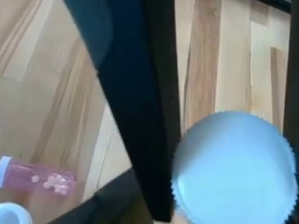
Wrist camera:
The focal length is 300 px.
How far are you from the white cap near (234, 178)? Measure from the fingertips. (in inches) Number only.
1.7

